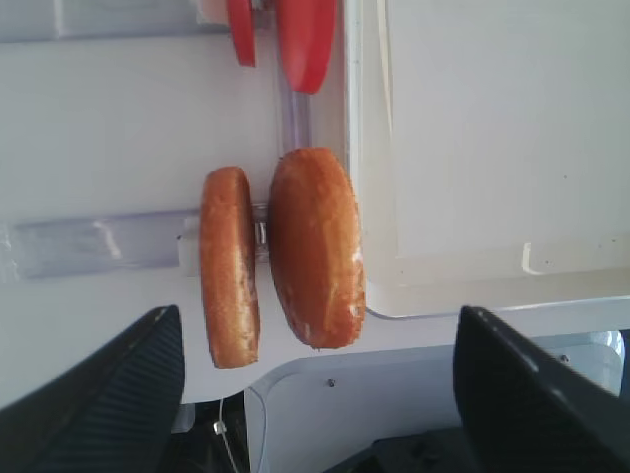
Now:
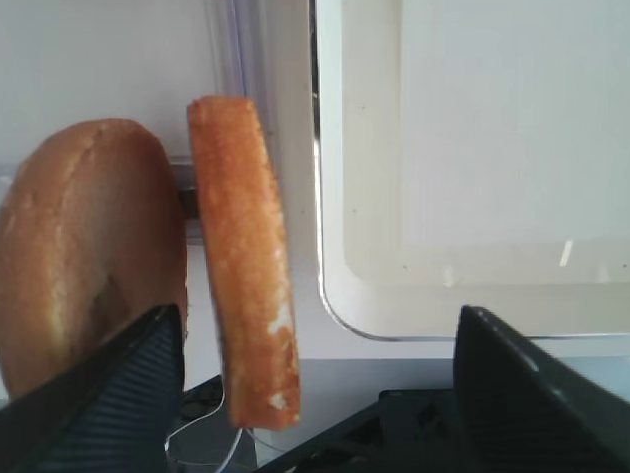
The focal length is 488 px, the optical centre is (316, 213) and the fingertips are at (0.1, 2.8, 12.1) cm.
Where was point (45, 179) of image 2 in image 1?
[223, 189]
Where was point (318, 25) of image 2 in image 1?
[349, 109]
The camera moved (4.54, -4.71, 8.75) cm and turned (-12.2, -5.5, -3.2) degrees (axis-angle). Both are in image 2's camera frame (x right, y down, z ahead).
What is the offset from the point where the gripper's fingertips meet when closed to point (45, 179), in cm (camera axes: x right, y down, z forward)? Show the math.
Match in image 1: (223, 189)
Lens distortion: small
Without the rotation = (223, 189) rotated by (12.2, 5.5, 3.2) degrees = (273, 79)
Parallax in x = 273 - 45 = 228 px
Pixels from centre = 273 - 316 = -43 px
Depth = (focal length * move right - pixels from centre * move ahead) / parallax = (488 * 4.54 - (-43) * 8.75) / 228 = (2215.52 - (-376.25)) / 228 = 2591.77 / 228 = 11.4 cm
Right of the camera = (x - centre x) * depth / focal length = (45 - 316) * 11.4 / 488 = -6.3 cm
Down from the camera = (y - centre y) * depth / focal length = (179 - 213) * 11.4 / 488 = -0.8 cm
From the fingertips = (right, down, depth) - fingertips = (-6.3, -0.8, 11.4) - (0.1, 2.8, 12.1) = (-6.4, -3.6, -0.7) cm
Between the fingers? no
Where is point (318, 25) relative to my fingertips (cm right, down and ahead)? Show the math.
Match in image 1: (349, 109)
Lens distortion: small
Without the rotation = (349, 109) rotated by (12.2, 5.5, 3.2) degrees = (410, -5)
Parallax in x = 410 - 318 = 92 px
Pixels from centre = 410 - 316 = 94 px
Depth = (focal length * move right - pixels from centre * move ahead) / parallax = (488 * 4.54 - 94 * 8.75) / 92 = (2215.52 - 822.5) / 92 = 1393.02 / 92 = 15.1 cm
Right of the camera = (x - centre x) * depth / focal length = (318 - 316) * 15.1 / 488 = 0.1 cm
Down from the camera = (y - centre y) * depth / focal length = (25 - 213) * 15.1 / 488 = -5.8 cm
From the fingertips = (right, down, depth) - fingertips = (0.1, -5.8, 15.1) - (0.1, 2.8, 12.1) = (0.0, -8.6, 3.0) cm
Between the fingers? no
